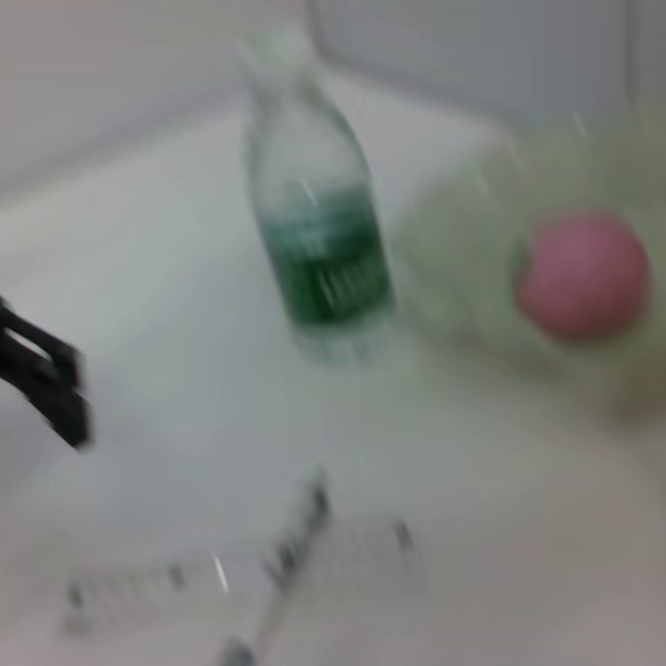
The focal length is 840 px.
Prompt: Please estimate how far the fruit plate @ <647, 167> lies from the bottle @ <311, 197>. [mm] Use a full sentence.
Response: As the crow flies, the fruit plate @ <647, 167> to the bottle @ <311, 197> is 212 millimeters.

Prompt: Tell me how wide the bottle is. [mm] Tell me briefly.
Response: The real width of the bottle is roughly 59 millimeters.

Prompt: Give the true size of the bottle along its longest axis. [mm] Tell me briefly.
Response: In real life, the bottle is about 171 millimeters long.

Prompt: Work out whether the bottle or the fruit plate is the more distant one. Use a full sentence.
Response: From the camera's viewpoint, the farther of the bottle and the fruit plate is the fruit plate.

